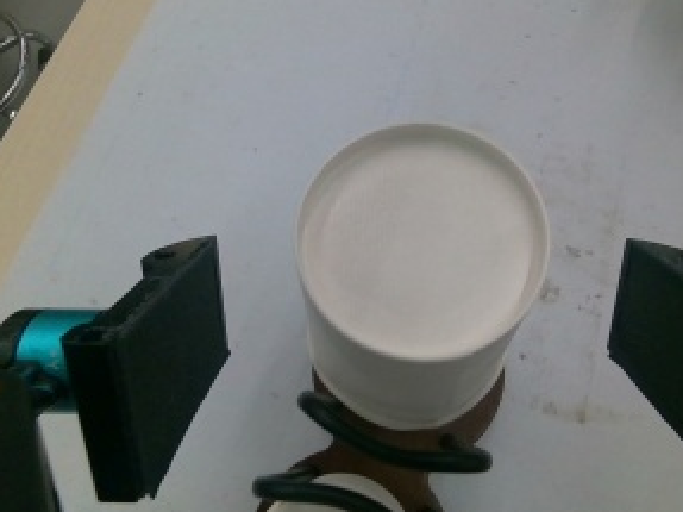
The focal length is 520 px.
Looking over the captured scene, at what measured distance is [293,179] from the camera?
0.345 meters

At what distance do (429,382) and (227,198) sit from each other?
0.253 m

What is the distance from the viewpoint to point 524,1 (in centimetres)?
37.5

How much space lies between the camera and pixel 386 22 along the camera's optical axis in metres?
0.380

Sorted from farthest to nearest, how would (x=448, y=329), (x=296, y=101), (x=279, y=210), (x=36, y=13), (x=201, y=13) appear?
(x=36, y=13) → (x=201, y=13) → (x=296, y=101) → (x=279, y=210) → (x=448, y=329)

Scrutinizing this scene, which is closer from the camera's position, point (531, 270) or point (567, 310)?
point (531, 270)

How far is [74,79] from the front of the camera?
1.341 ft

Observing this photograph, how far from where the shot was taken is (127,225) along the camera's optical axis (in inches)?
13.61

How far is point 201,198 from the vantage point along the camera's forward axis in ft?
1.137

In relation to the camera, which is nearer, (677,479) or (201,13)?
(677,479)

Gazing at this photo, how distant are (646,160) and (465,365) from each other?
0.286 metres

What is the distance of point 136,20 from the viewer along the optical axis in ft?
1.359

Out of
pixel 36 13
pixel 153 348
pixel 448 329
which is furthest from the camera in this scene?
pixel 36 13

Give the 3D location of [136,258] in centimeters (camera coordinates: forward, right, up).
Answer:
(33.7, -13.0, -0.2)

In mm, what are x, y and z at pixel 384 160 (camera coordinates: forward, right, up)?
(122, 10, 22)

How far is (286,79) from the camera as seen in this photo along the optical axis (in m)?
0.371

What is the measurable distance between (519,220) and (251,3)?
13.97 inches

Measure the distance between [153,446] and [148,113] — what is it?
0.341 metres

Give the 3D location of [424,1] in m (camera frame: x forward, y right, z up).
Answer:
(0.383, 0.062, 0.190)

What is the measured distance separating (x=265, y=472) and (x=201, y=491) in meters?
0.037

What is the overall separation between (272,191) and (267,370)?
11.6cm

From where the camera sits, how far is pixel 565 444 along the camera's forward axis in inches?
10.86

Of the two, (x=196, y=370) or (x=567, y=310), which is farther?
(x=567, y=310)
